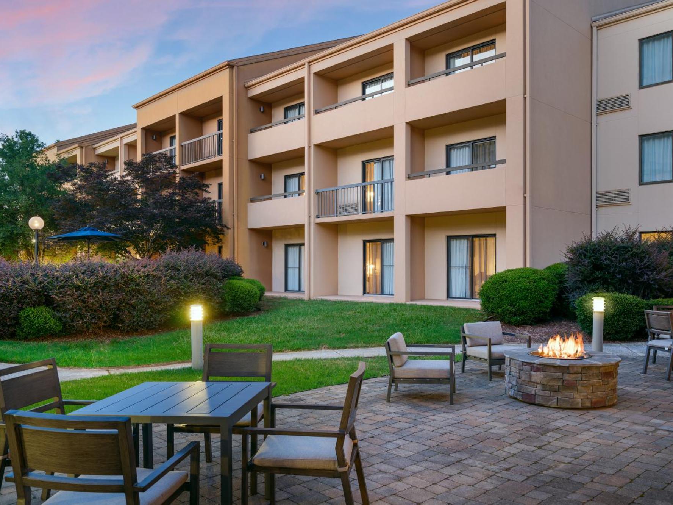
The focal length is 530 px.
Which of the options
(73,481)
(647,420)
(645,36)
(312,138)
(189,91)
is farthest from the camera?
(189,91)

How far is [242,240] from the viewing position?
23477mm

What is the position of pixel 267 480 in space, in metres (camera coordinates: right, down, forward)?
(-0.50, 1.67, 3.86)

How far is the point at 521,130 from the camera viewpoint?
15067mm

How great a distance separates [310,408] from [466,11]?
51.2ft

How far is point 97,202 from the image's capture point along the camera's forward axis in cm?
2200

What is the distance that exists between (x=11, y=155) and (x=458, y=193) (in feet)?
79.6

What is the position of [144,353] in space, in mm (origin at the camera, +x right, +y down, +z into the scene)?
(-3917, 2061, 10894)

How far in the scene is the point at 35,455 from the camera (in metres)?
2.70

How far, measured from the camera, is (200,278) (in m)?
15.1

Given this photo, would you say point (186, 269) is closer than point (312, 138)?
Yes

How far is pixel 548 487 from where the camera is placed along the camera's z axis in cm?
404

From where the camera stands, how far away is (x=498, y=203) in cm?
1565

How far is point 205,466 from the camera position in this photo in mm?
4606

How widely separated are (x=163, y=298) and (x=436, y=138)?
10.9 m

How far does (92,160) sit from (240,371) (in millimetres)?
35387

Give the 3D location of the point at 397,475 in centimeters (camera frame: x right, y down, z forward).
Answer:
(51, 184, 434)

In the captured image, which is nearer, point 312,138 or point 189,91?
point 312,138

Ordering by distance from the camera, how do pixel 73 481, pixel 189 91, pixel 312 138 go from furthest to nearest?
pixel 189 91, pixel 312 138, pixel 73 481

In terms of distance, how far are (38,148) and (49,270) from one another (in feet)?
67.5

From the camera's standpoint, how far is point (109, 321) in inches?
522

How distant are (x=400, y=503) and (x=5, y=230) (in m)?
28.0

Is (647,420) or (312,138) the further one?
(312,138)
